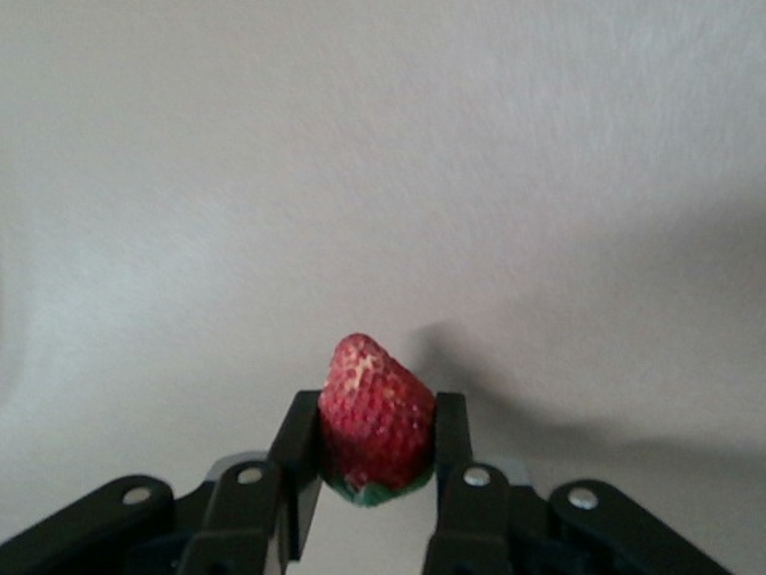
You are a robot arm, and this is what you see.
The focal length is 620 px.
width (the held strawberry) = 3 centimetres
